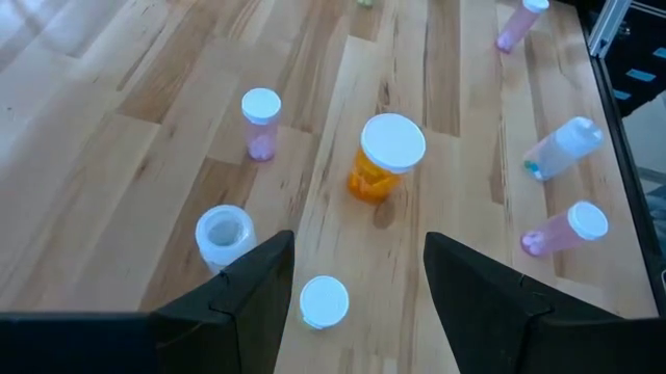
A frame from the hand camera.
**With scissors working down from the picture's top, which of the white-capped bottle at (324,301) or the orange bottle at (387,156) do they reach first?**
the orange bottle

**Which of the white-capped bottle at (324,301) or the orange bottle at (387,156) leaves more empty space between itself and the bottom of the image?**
the orange bottle

